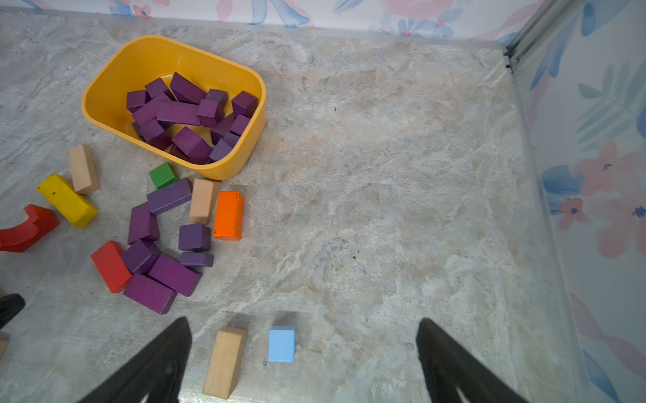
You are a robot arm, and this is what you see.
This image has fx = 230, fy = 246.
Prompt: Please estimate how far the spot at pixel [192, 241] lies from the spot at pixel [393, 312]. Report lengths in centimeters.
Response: 28.7cm

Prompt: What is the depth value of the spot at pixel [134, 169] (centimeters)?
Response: 37.3cm

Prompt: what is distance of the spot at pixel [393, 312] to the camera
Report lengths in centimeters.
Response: 31.1cm

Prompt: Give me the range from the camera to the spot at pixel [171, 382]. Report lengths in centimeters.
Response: 8.5cm

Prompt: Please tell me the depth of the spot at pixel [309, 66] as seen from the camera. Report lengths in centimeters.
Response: 44.1cm

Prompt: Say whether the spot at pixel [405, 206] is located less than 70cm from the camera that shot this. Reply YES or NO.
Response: YES

